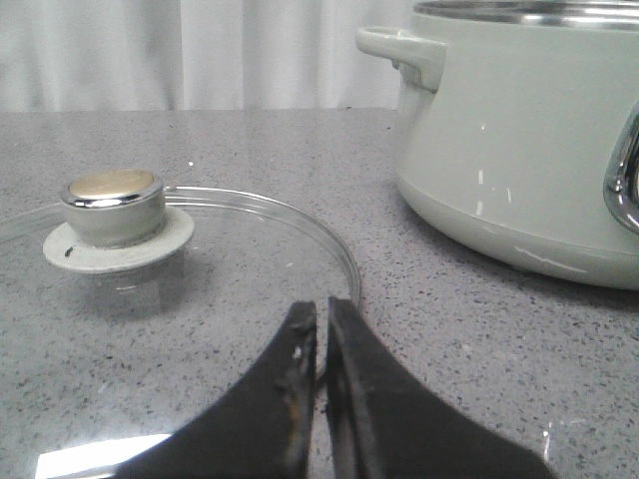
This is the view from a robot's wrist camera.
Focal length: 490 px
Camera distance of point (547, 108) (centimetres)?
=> Around 22.9 centimetres
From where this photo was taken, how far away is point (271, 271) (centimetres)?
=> Around 29.1 centimetres
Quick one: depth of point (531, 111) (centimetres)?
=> Around 23.3 centimetres
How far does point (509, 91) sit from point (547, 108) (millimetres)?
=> Around 20 millimetres
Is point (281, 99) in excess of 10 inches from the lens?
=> Yes
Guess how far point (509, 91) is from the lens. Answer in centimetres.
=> Around 23.8 centimetres
